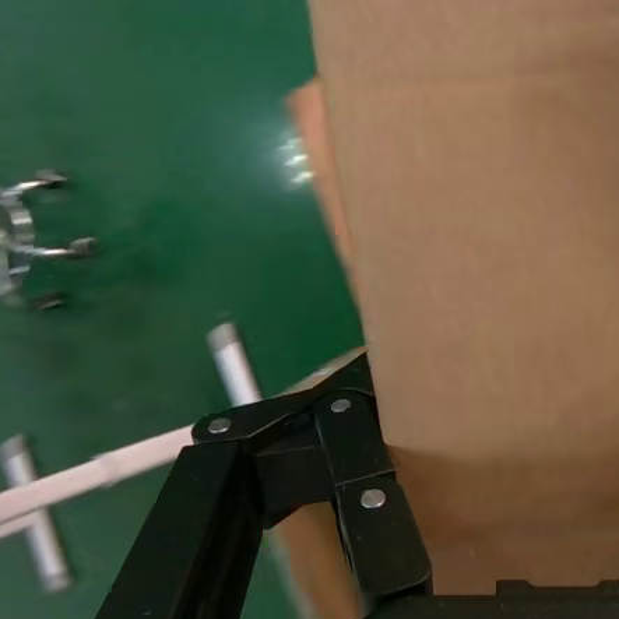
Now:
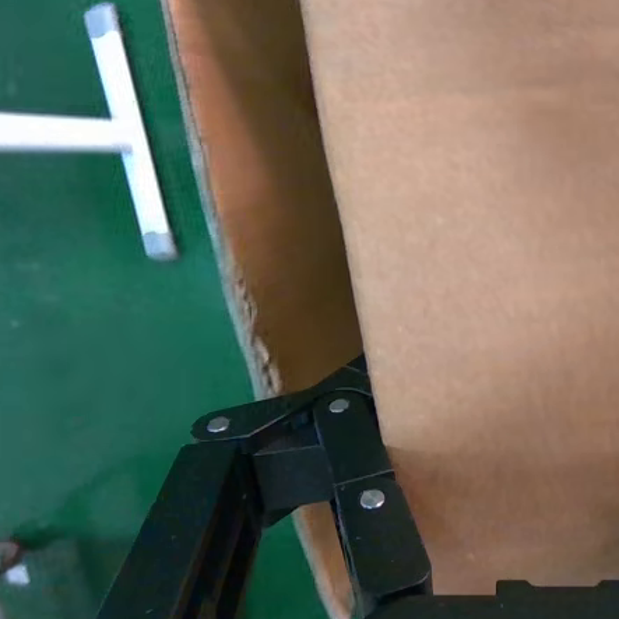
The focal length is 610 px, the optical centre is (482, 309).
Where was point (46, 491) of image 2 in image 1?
out of view
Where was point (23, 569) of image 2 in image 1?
out of view
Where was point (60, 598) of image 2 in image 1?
out of view
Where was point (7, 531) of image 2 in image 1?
out of view
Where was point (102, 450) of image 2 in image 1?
out of view
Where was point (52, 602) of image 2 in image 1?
out of view
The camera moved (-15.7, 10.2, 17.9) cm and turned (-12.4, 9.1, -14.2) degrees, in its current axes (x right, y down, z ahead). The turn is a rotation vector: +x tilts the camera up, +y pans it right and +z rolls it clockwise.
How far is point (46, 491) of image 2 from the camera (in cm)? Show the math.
Same point in image 1: out of view, so can't triangulate
Estimated depth ≈ 161.1 cm
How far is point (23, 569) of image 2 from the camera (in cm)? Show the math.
Same point in image 1: out of view, so can't triangulate
Estimated depth ≈ 168.7 cm
